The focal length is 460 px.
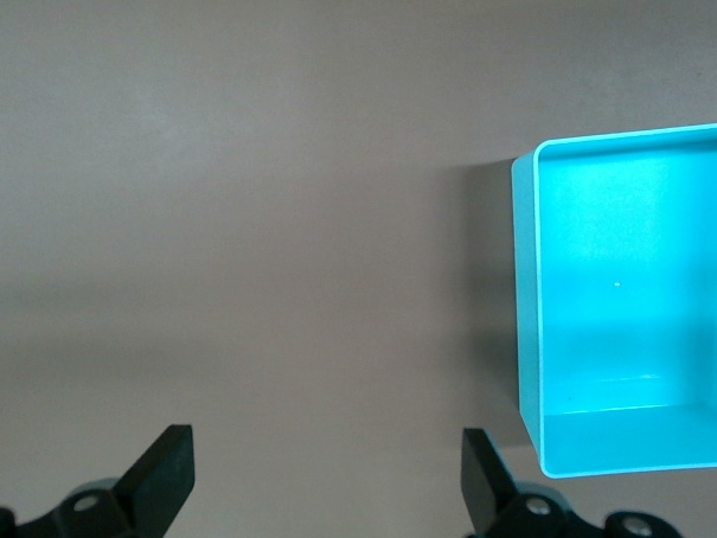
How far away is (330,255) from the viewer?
1.678 feet

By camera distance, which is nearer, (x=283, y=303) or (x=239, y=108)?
(x=239, y=108)

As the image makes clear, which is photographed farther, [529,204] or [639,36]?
[639,36]

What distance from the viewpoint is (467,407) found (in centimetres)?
53.9

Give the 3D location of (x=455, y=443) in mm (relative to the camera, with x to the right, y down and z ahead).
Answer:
(117, 210, 548)

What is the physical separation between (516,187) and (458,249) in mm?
89

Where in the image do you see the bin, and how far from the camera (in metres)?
(526, 280), 0.450 metres

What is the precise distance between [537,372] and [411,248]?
0.594 feet

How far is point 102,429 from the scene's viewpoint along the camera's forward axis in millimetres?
562

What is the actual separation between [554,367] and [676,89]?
1.059ft

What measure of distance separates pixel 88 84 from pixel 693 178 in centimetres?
65.4

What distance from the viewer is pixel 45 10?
475mm

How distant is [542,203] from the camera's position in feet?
1.618

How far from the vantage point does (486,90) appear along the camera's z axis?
0.474 metres

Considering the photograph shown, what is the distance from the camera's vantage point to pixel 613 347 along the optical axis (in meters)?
0.520

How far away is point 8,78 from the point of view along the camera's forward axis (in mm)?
489

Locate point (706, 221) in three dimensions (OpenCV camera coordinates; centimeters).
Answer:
(37.8, -5.2, 49.0)
